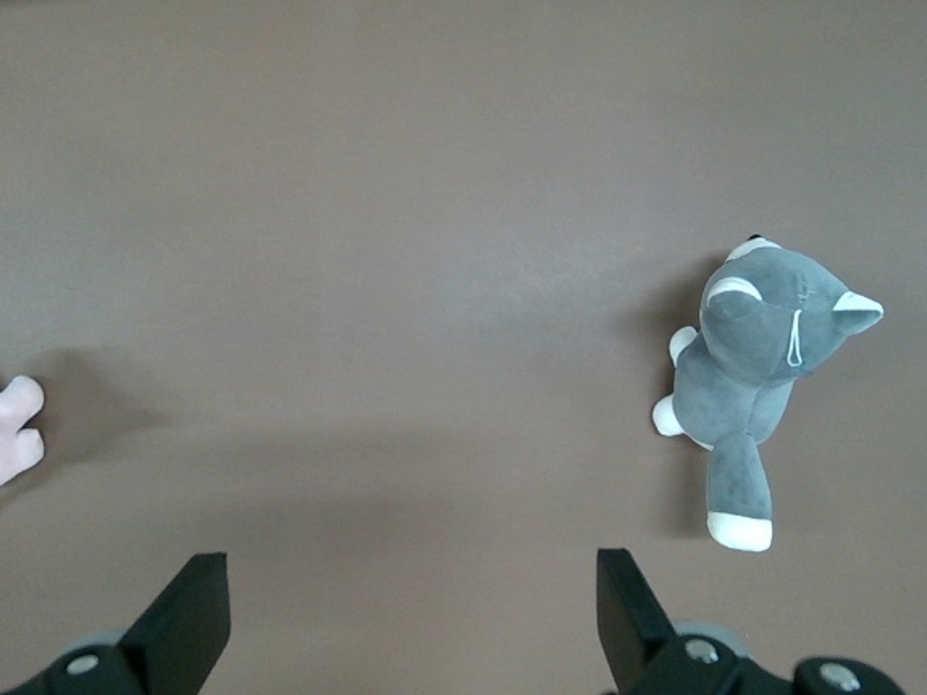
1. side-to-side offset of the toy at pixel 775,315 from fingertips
It's 269 millimeters right.
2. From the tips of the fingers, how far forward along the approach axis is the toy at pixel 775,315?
333 millimeters or so.
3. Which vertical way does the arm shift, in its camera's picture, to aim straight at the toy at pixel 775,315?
The gripper should go up.
